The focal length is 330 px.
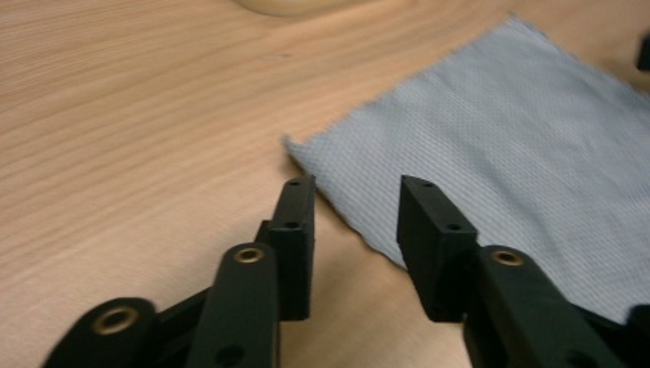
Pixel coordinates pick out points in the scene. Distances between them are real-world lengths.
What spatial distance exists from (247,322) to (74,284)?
0.297 feet

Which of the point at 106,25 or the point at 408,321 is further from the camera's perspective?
the point at 106,25

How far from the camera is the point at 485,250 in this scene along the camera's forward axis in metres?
0.070

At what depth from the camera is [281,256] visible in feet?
0.242

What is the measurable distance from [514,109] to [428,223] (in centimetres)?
16.6

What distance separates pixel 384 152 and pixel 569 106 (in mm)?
146

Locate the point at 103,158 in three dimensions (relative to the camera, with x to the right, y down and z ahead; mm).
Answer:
(-90, -10, 134)

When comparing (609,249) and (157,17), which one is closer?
(609,249)

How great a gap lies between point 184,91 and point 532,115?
201 millimetres

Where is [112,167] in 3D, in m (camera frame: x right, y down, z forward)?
(-0.085, -0.007, 0.132)

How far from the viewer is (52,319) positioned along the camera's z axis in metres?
0.101

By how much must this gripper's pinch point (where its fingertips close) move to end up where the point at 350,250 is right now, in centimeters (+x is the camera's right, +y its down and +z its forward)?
(0.0, 1.9, 2.0)

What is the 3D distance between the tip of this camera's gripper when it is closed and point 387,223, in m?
0.033

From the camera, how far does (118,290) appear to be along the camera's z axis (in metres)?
0.109

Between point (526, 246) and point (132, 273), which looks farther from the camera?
point (526, 246)

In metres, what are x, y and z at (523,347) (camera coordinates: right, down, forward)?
(0.029, 0.024, 0.048)

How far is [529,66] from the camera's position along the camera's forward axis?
0.763 ft

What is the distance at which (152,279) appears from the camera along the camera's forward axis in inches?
4.44

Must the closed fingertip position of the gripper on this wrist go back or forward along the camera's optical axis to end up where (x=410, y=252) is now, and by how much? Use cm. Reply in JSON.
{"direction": "back", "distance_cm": 2.4}

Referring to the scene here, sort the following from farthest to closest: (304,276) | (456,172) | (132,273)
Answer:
(456,172) → (132,273) → (304,276)

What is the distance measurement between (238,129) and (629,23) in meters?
0.380

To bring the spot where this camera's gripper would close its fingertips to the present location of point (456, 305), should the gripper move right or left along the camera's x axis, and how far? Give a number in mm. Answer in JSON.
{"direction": "right", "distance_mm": 20}

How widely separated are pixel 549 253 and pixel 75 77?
0.232 m

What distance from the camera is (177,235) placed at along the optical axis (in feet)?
0.403

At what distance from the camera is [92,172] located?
130 mm

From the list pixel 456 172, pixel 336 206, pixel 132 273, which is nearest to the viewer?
pixel 132 273

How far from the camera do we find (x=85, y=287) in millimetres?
108
